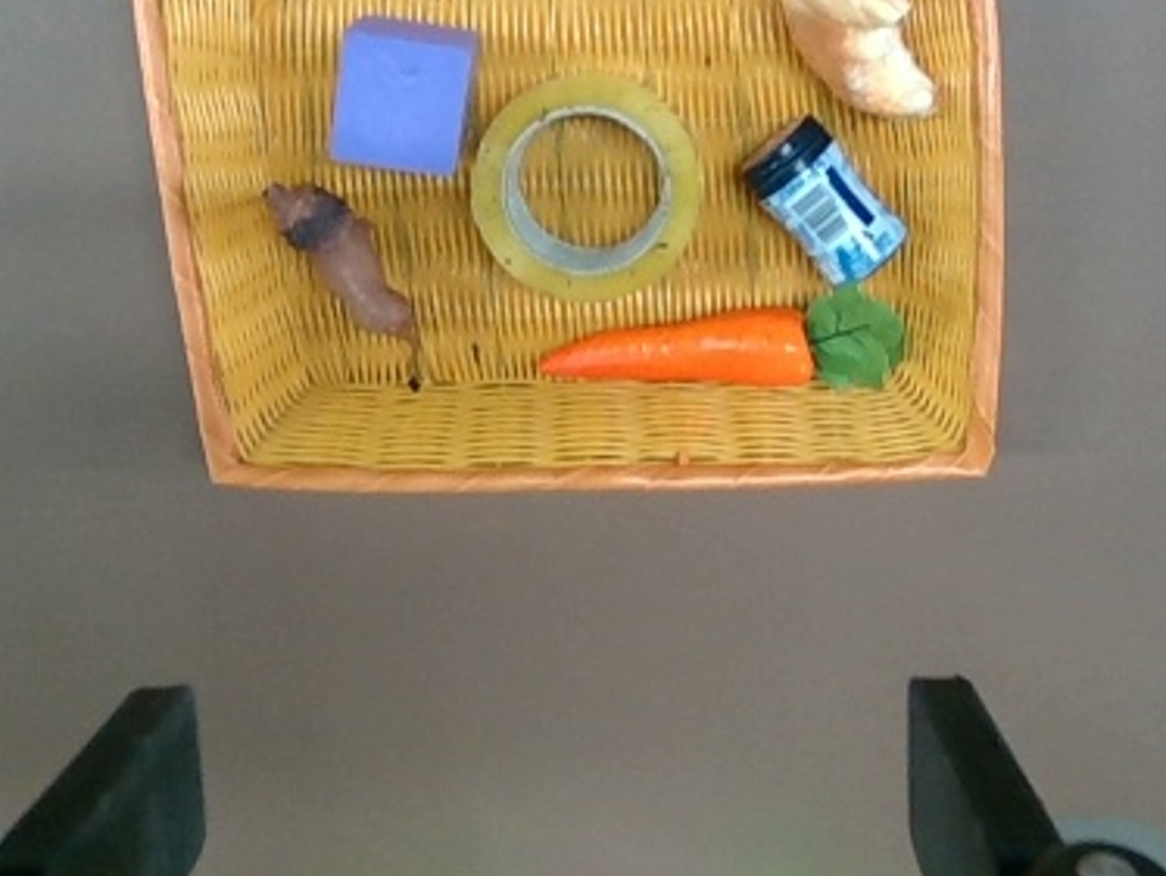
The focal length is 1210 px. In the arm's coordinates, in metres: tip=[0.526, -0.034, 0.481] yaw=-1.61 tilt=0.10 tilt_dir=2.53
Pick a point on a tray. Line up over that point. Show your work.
Tray: at (565, 462)
Where the gripper would land: (655, 195)
Gap right in the image ~ -0.045 m
Gap up in the image ~ -0.128 m
Image right, in the arm's axes = (cos(yaw), sin(yaw)) = (cos(-1.61), sin(-1.61)) = (-0.039, -0.999)
Image up, in the arm's axes = (-sin(yaw), cos(yaw)) = (0.999, -0.039)
Move = gap right * image right + gap up * image up = -0.045 * (-0.039, -0.999) + (-0.128) * (0.999, -0.039) = (-0.126, 0.050) m
New position = tip + move = (0.526, -0.034) + (-0.126, 0.050) = (0.400, 0.016) m
Distance to move = sqrt((-0.126)**2 + 0.050**2) = 0.136 m
Lined up before moving (within 0.02 m)? 0.136 >= 0.02, so no
